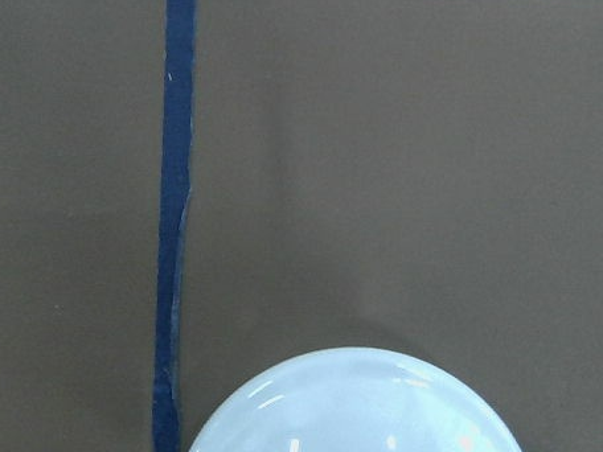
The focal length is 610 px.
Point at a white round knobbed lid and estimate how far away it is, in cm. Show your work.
Location: (341, 430)
Edge pixels: (201, 431), (508, 431)
Size in the image = 508 - 201 = 307 px
Actual size ≈ 9.2 cm
Depth = focal length · actual size / size in the image = 610 · 9.2 / 307 = 18.3 cm
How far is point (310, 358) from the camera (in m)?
0.187
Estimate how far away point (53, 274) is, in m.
0.199
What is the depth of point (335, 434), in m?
0.187
